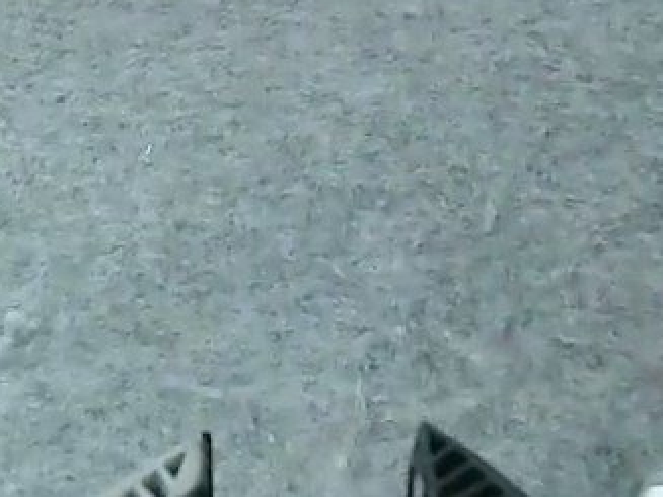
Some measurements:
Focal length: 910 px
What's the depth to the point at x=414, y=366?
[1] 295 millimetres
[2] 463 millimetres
1
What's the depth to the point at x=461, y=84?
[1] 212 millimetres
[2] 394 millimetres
2
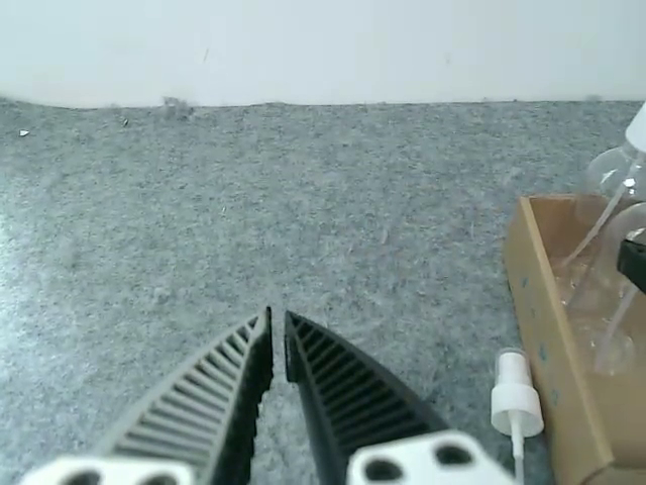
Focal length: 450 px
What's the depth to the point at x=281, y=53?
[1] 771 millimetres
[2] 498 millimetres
2
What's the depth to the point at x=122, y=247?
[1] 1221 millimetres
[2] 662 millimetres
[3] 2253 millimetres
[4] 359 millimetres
4
